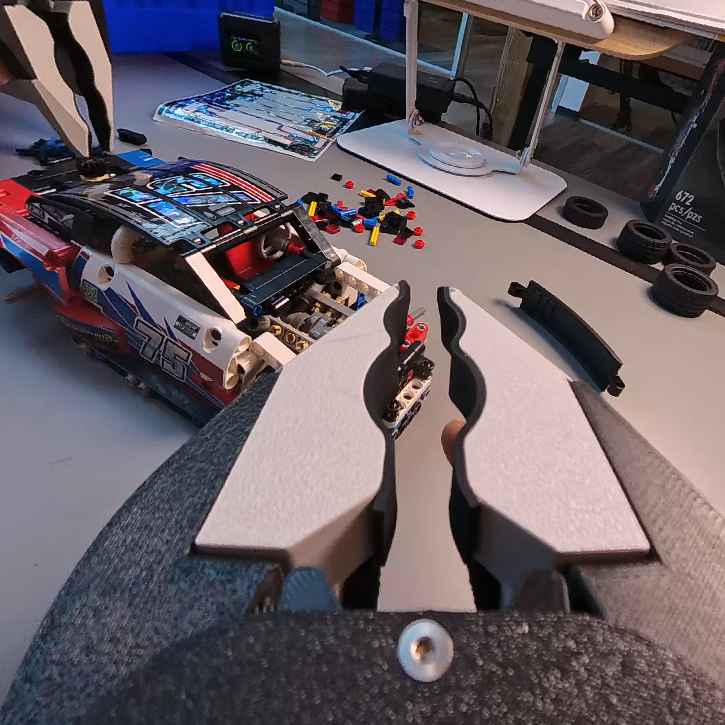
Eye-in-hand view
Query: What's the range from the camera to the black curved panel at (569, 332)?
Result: 0.272 m
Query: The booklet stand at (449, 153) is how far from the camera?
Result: 0.472 m
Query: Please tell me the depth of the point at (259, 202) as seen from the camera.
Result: 0.230 m
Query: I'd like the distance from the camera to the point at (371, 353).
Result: 0.102 m
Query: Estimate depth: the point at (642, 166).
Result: 2.717 m
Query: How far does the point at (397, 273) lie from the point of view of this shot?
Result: 0.321 m
